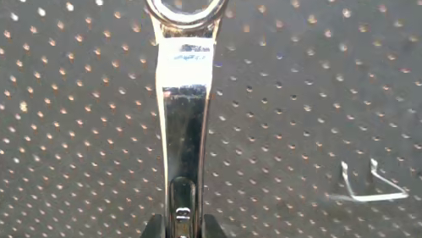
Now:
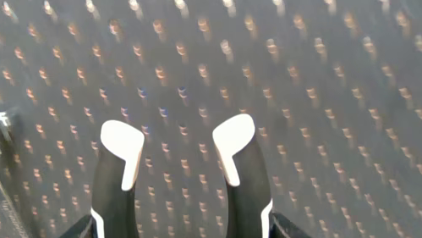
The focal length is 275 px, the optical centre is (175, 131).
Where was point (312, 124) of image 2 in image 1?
out of view
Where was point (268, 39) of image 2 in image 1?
out of view
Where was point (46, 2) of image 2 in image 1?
out of view
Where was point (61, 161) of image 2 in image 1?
[217, 104]
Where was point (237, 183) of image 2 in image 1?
moved
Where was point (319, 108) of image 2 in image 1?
out of view
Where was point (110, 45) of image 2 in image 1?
out of view
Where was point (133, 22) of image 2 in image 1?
out of view
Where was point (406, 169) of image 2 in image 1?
out of view
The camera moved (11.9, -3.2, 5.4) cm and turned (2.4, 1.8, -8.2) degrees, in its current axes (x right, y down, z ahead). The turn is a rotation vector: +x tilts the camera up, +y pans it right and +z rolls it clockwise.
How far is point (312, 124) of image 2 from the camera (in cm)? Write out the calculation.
Same point in image 1: out of view, so can't triangulate
Depth by eye ≈ 17.0 cm
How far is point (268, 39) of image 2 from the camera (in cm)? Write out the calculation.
Same point in image 1: out of view, so can't triangulate
Depth by eye ≈ 15.4 cm
